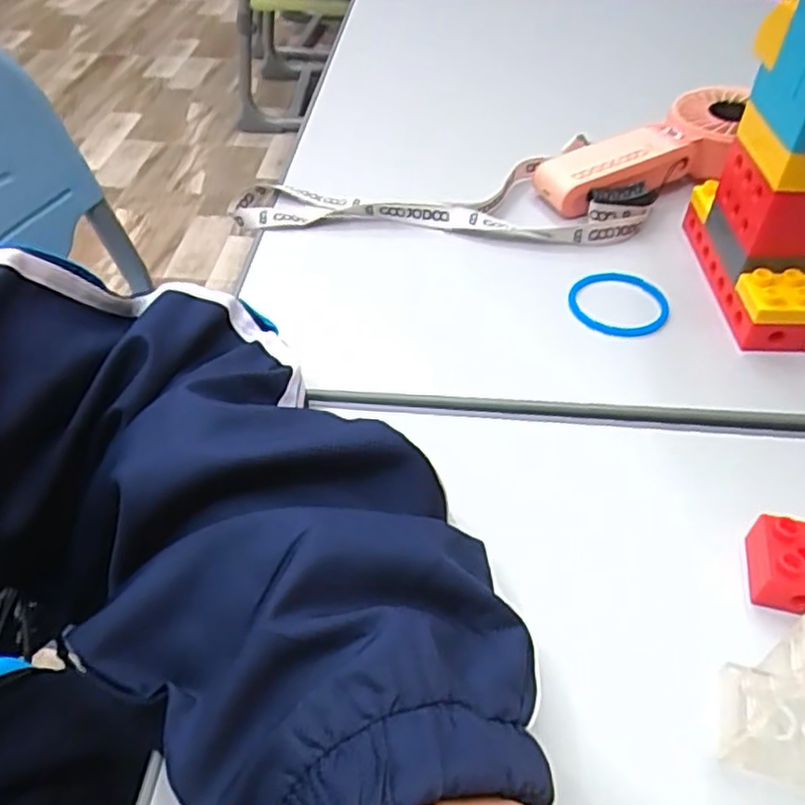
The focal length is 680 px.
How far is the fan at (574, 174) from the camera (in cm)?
45.6
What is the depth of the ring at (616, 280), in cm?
39.4
